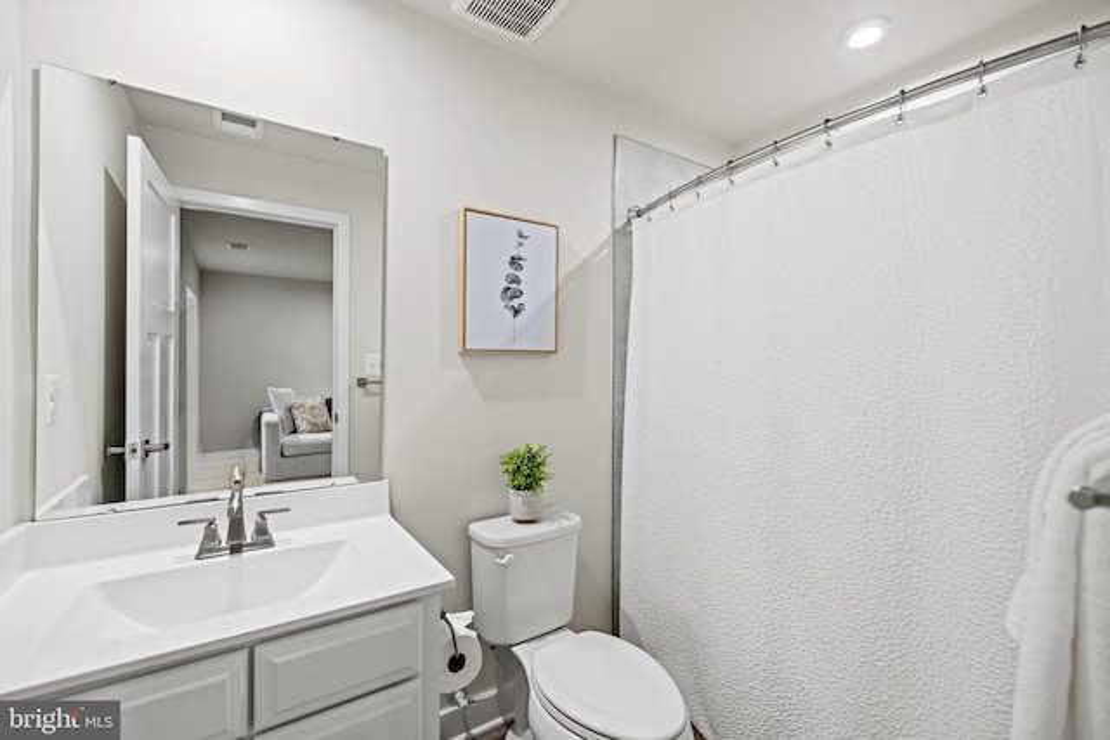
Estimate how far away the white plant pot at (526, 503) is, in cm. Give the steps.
Opposite edges: (509, 505), (544, 505)
Real size ≈ 11.8 cm
Size in the image = 544 - 509 = 35 px
Focal length ≈ 500 px
Distance = focal length · real size / size in the image = 500 · 11.8 / 35 = 168.6 cm
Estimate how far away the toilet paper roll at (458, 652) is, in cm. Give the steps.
Opposite edges: (460, 612), (459, 692)
Real size ≈ 22.6 cm
Size in the image = √((460 - 459)² + (692 - 612)²) = 80 px
Distance = focal length · real size / size in the image = 500 · 22.6 / 80 = 141.2 cm
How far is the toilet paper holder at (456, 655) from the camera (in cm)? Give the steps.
Opposite edges: (444, 610), (453, 673)
Real size ≈ 18.1 cm
Size in the image = √((453 - 444)² + (673 - 610)²) = 64 px
Distance = focal length · real size / size in the image = 500 · 18.1 / 64 = 141.4 cm
